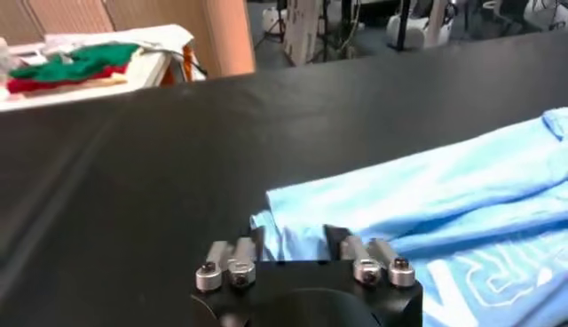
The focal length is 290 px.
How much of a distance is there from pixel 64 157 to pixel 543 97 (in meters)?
0.71

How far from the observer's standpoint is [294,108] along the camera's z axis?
467 millimetres

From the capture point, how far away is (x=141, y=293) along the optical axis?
247mm

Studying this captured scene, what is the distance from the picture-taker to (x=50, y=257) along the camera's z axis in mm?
285

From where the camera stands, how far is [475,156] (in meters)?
0.31

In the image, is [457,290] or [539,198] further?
[539,198]

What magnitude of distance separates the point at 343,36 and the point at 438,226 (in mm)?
2209

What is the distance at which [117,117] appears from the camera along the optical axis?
1.632 feet

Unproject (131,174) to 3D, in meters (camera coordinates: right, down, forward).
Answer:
(-0.198, 0.013, 0.375)

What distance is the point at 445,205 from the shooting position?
267 millimetres

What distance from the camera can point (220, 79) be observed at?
0.58 metres

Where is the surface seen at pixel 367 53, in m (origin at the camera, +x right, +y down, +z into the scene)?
(0.826, -1.096, 2.882)

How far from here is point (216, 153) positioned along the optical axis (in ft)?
1.29

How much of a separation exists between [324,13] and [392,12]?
1979mm

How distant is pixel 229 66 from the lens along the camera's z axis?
68.94 inches

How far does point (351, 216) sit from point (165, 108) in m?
0.39

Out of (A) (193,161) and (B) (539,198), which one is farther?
(A) (193,161)

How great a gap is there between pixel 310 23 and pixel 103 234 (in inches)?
94.28

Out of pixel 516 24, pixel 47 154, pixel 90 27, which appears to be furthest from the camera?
pixel 516 24

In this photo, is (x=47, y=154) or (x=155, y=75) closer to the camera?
(x=47, y=154)

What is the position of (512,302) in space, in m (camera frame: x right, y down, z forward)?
(0.179, 0.108, 0.227)

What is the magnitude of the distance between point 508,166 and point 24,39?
2.21 metres

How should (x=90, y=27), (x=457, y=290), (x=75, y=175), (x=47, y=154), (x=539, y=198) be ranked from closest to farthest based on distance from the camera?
(x=457, y=290) < (x=539, y=198) < (x=75, y=175) < (x=47, y=154) < (x=90, y=27)
